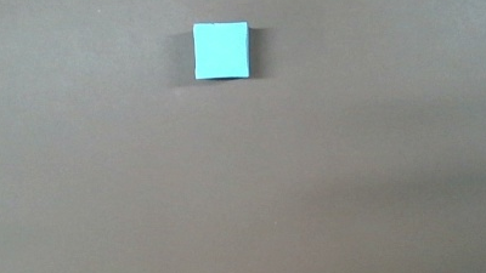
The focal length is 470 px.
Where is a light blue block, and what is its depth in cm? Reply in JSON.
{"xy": [221, 44], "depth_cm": 51.9}
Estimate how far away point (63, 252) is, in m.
0.66
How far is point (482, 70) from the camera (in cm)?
56.7
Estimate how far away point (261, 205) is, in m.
0.62
